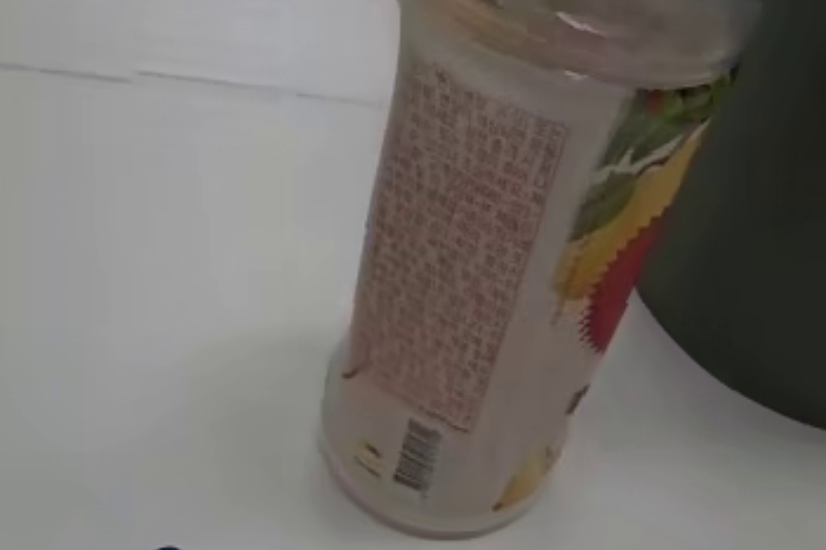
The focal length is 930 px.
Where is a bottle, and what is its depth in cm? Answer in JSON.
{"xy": [535, 165], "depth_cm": 16.4}
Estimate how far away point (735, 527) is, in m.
0.27
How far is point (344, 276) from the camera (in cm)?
30.4
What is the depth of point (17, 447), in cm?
23.2
